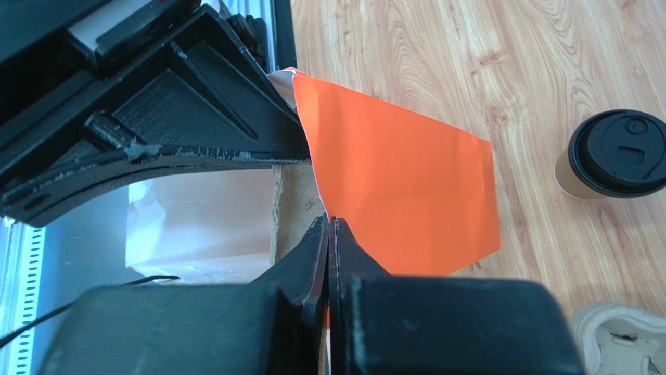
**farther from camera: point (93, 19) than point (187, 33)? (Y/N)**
N

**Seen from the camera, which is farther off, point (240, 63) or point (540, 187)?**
point (540, 187)

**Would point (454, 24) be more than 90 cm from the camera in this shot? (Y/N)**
N

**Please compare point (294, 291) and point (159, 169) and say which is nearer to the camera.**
point (294, 291)

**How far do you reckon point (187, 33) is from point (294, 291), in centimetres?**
11.1

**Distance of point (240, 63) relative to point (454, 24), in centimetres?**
45.8

